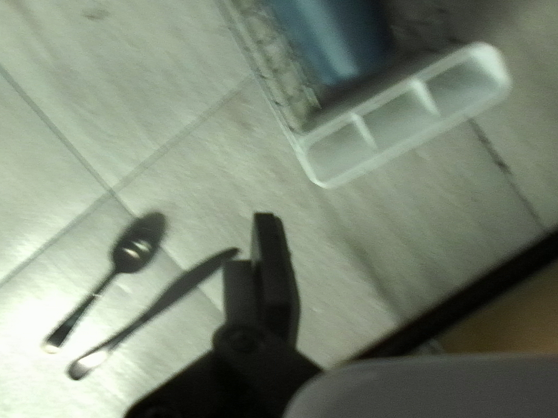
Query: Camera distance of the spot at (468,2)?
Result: 51.0 cm
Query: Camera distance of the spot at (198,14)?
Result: 49.4 cm
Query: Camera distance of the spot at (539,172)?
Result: 56.7 cm
